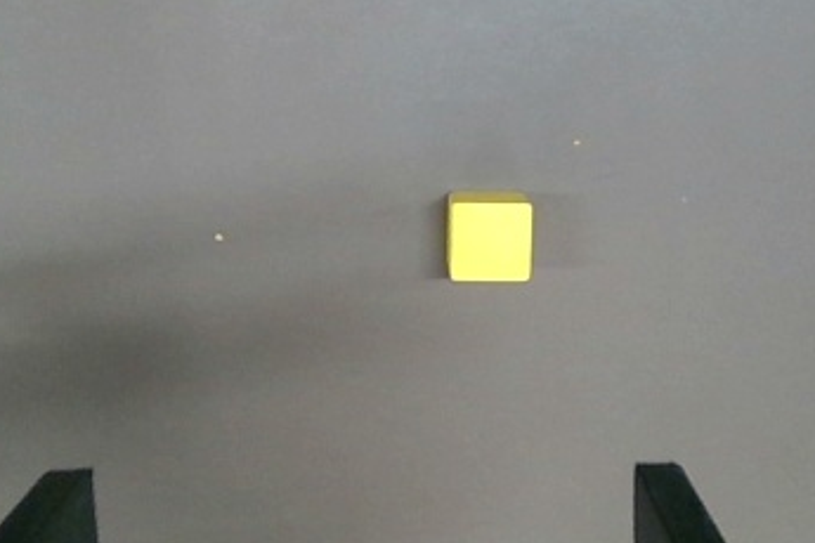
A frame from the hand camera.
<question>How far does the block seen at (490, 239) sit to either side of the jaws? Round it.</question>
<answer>Right: 5 centimeters.</answer>
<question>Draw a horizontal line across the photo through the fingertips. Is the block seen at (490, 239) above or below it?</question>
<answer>Above.</answer>
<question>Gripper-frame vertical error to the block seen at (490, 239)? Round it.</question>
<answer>Down: 4 centimeters.</answer>
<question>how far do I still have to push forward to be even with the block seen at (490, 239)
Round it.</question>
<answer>Approx. 41 centimeters.</answer>
